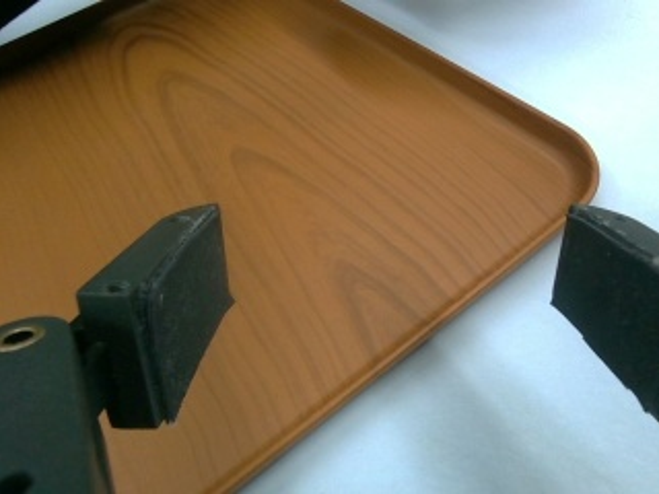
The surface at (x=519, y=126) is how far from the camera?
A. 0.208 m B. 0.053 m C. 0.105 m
A. 0.208 m

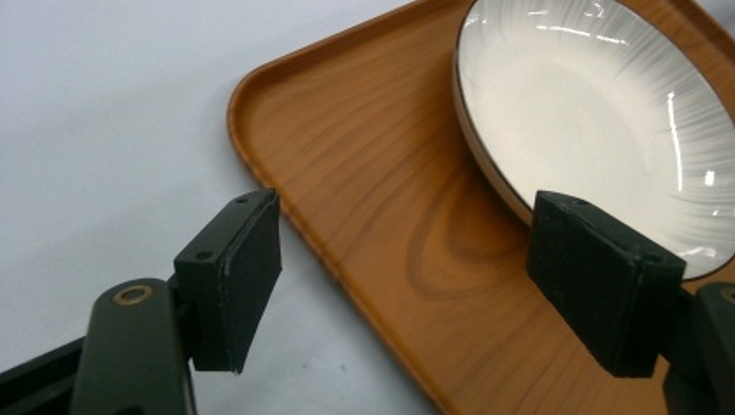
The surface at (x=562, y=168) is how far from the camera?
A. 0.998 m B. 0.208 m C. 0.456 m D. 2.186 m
B. 0.208 m

